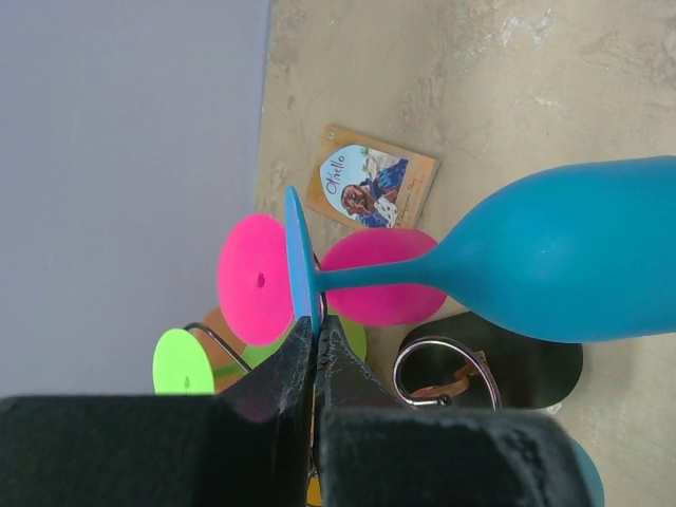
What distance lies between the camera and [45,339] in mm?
528

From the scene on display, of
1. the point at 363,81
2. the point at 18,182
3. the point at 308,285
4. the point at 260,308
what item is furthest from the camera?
the point at 363,81

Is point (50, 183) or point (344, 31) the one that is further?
point (344, 31)

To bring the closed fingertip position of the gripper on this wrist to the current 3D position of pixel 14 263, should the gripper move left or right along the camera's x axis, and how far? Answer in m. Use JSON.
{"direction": "left", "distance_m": 0.393}

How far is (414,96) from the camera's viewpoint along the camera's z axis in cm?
54.6

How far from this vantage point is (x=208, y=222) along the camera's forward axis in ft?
2.28

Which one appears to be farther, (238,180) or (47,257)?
(238,180)

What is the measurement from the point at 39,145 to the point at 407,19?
1.638ft

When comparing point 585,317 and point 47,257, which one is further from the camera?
point 47,257

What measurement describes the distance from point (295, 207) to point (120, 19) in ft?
1.92

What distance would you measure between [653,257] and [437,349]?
38.3cm

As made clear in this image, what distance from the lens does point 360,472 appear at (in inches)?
1.19

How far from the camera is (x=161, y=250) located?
635mm

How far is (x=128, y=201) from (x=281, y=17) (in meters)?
0.40

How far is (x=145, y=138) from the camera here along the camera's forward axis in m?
0.60

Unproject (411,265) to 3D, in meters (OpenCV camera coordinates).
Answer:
(0.027, 0.003, 0.162)

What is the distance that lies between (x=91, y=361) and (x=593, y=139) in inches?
27.06

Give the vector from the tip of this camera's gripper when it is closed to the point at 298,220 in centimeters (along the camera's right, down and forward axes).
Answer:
(-0.8, -3.8, 0.0)

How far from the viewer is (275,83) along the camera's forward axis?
70.6 centimetres

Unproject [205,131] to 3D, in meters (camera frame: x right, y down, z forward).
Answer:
(-0.226, -0.206, 0.672)

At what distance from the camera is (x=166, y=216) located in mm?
636

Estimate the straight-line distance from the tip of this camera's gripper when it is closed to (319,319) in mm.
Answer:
15

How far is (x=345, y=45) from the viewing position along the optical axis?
2.012 feet

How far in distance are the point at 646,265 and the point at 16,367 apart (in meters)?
0.64

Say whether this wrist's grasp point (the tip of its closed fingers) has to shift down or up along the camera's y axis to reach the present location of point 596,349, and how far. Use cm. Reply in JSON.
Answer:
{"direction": "down", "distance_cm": 7.0}

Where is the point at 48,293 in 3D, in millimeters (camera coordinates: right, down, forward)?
(-381, 46, 524)

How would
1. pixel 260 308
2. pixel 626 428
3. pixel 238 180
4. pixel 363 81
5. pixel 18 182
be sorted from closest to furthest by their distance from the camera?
pixel 260 308 < pixel 626 428 < pixel 18 182 < pixel 363 81 < pixel 238 180
